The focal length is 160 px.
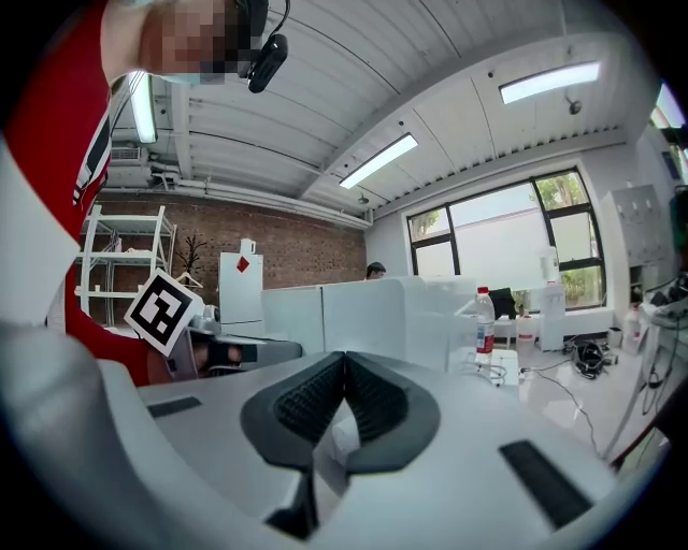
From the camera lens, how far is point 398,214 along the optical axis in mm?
3153

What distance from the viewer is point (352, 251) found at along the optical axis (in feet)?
11.604

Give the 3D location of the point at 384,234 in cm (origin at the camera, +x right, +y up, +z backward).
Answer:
(79.6, 84.6, -341.0)

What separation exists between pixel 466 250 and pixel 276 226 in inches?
128.13

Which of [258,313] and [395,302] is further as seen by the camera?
[258,313]

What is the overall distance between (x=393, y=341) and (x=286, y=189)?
3042mm

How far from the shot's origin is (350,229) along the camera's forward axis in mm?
3614

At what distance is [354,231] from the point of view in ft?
12.046

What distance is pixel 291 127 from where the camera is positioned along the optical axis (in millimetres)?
1389

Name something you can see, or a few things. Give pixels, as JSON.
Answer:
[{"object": "microwave", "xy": [366, 317]}, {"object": "water bottle", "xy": [485, 319]}]

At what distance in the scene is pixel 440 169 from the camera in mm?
2135

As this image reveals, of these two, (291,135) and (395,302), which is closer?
(395,302)

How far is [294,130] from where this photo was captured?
1437mm

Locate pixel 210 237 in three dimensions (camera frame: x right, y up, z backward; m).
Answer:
(-1.964, 0.518, -1.908)

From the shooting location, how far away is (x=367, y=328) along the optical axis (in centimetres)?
12.0

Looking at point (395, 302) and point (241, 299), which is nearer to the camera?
point (395, 302)

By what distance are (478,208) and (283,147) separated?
311.9 centimetres

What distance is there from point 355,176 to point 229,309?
218.9 cm
